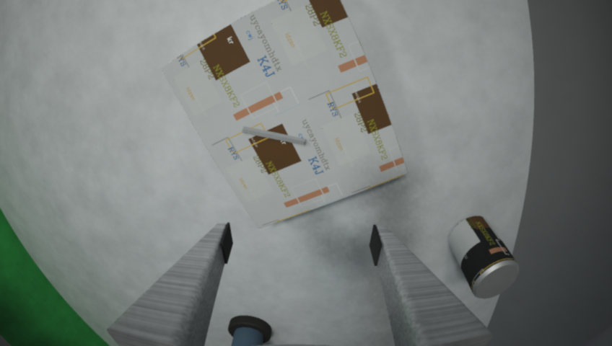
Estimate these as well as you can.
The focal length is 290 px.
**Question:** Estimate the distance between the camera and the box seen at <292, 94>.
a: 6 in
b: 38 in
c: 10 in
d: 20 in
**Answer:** c: 10 in

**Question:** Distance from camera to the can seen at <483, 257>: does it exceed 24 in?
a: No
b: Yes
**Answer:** a: No

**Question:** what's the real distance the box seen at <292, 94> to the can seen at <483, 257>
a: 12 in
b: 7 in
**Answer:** a: 12 in

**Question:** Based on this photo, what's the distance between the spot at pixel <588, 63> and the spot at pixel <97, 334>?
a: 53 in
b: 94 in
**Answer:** b: 94 in

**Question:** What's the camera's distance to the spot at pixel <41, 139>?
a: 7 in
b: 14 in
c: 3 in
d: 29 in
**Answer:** b: 14 in

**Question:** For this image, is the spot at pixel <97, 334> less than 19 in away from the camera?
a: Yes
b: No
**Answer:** b: No

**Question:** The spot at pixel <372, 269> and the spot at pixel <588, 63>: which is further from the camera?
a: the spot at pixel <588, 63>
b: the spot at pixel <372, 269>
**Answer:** a: the spot at pixel <588, 63>

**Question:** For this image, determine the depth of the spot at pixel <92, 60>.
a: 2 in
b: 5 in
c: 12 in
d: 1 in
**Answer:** c: 12 in

